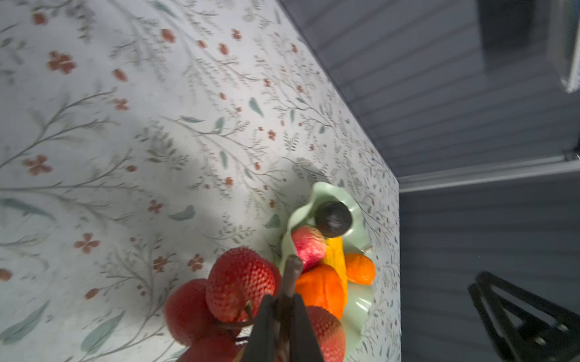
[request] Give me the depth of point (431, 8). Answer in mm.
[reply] ~415 millimetres
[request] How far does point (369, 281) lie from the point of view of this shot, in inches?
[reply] ~14.3 inches
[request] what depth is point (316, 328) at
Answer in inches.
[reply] ~4.8 inches
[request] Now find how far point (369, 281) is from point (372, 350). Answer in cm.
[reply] ~23.8 centimetres
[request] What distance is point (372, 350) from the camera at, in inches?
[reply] ~19.3 inches
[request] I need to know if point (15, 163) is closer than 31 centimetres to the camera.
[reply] yes
